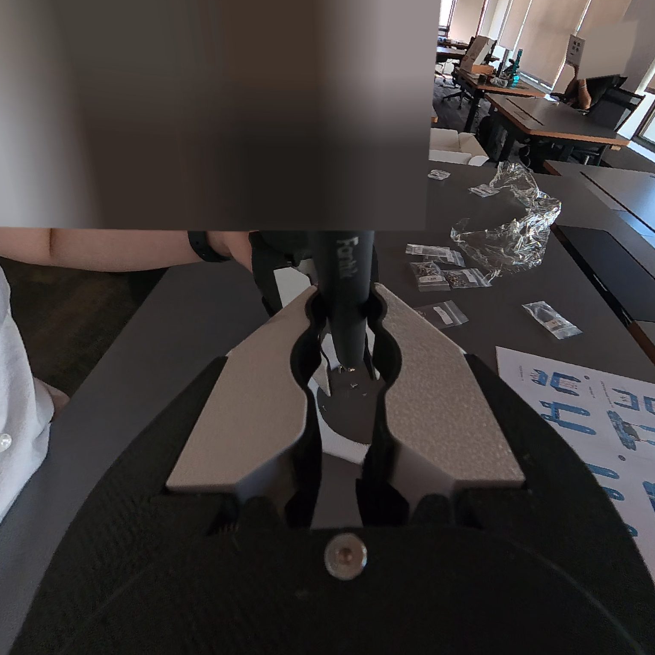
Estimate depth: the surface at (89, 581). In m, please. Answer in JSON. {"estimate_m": 0.055}
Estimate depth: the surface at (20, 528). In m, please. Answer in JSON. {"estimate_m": 0.242}
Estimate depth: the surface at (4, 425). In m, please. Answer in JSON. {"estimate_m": 0.255}
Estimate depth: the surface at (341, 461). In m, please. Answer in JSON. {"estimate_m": 0.278}
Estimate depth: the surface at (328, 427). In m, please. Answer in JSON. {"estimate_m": 0.286}
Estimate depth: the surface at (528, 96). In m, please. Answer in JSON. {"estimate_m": 3.391}
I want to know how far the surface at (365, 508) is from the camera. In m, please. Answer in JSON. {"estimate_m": 0.253}
